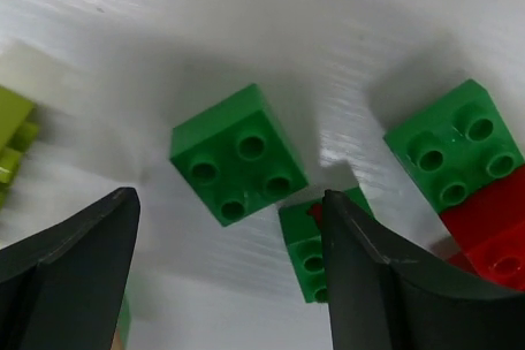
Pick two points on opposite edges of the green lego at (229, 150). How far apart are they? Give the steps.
Real size ~ 3.5 cm
Opposite edges: (206, 109), (262, 207)
Apparent size = sqrt((262 - 206)**2 + (207 - 109)**2) = 113 px
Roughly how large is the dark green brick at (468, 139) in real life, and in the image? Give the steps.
Real size ~ 3.1 cm
Opposite edges: (411, 178), (501, 118)
Apparent size = sqrt((501 - 411)**2 + (178 - 118)**2) = 108 px
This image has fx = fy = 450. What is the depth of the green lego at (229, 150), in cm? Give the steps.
Depth = focal length * real size / apparent size = 450 * 3.5 / 113 = 13.9 cm
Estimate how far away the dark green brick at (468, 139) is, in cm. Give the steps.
Depth = focal length * real size / apparent size = 450 * 3.1 / 108 = 12.9 cm
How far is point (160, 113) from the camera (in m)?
0.146
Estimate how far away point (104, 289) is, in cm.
11.8
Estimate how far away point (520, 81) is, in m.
0.148
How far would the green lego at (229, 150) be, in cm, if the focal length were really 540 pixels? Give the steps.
Depth = focal length * real size / apparent size = 540 * 3.5 / 113 = 16.7 cm
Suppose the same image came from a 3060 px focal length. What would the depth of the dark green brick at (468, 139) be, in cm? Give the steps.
Depth = focal length * real size / apparent size = 3060 * 3.1 / 108 = 87.8 cm
